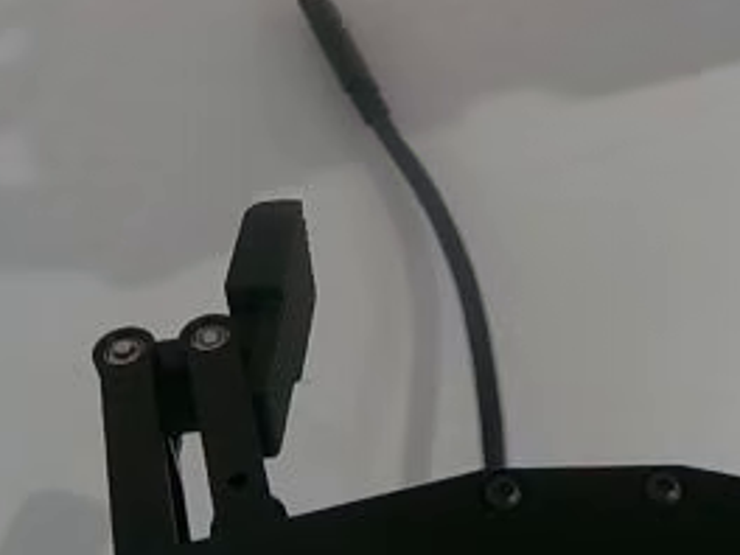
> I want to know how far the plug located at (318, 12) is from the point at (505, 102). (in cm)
That's roughly 6.9 centimeters.
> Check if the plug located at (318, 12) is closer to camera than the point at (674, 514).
no
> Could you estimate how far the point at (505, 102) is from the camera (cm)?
It's roughly 34.4 centimeters from the lens.
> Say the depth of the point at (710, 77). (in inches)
Roughly 13.8 inches from the viewpoint.
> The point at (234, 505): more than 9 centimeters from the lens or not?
yes
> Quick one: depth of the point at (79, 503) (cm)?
28.5 centimeters.
